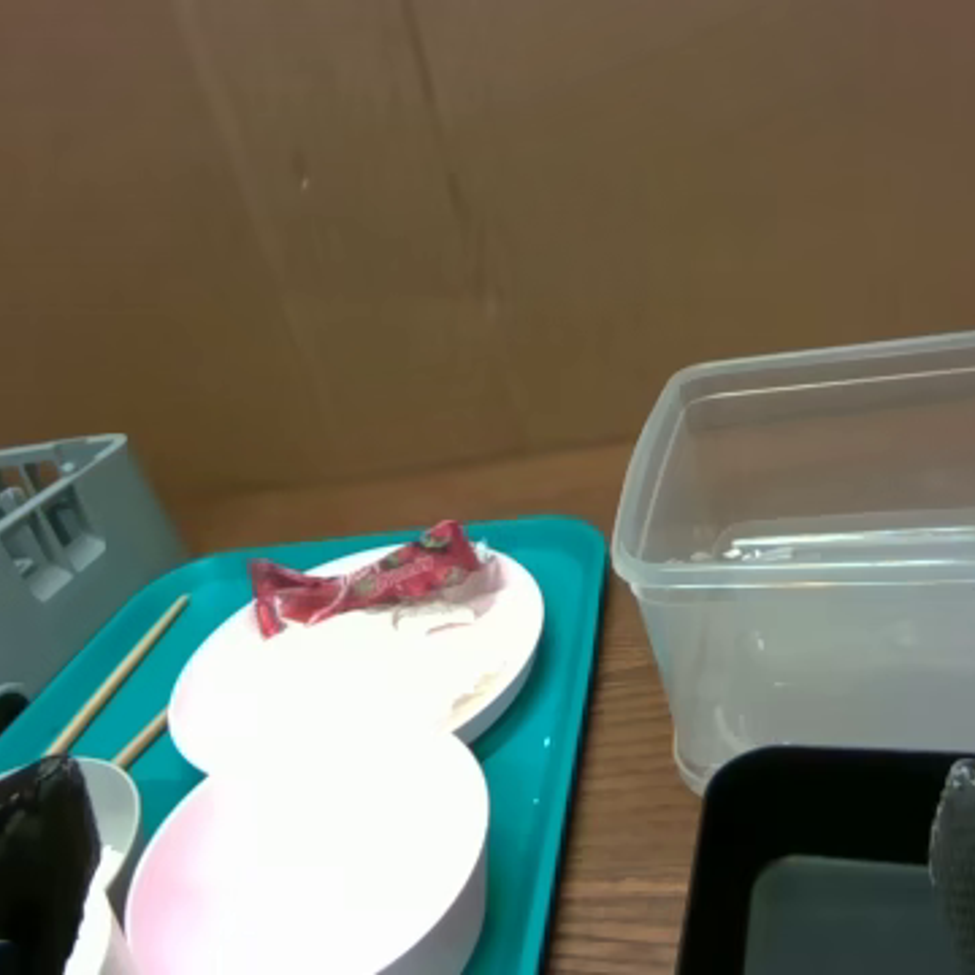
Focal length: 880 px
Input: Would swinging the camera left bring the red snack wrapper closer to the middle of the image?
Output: Yes.
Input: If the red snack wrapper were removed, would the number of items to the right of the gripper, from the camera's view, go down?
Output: No.
